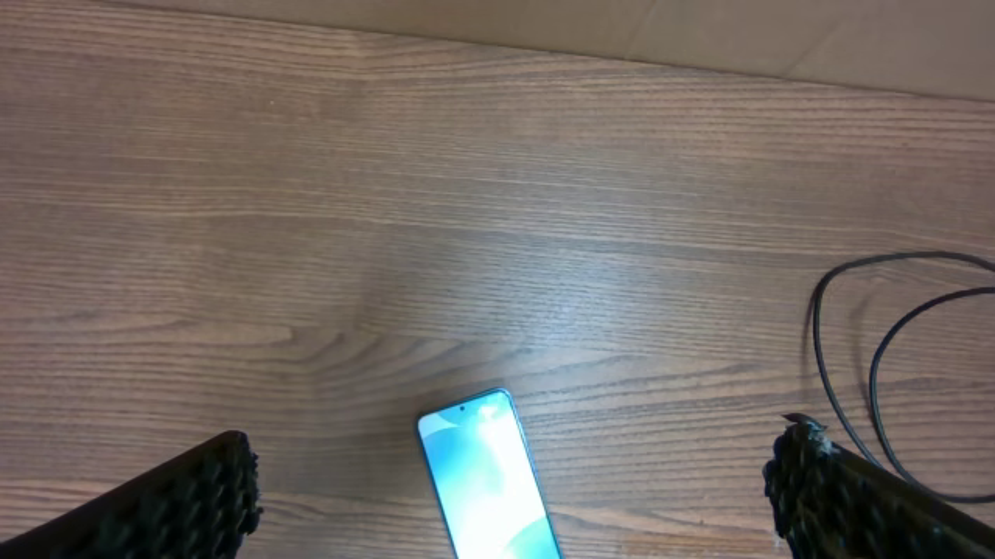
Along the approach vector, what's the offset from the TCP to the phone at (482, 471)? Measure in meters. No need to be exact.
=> 0.21 meters forward.
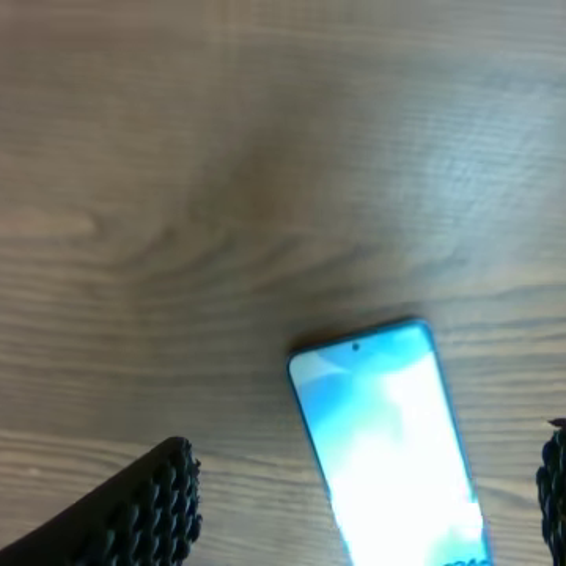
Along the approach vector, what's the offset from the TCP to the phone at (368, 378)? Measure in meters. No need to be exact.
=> 0.14 meters forward.
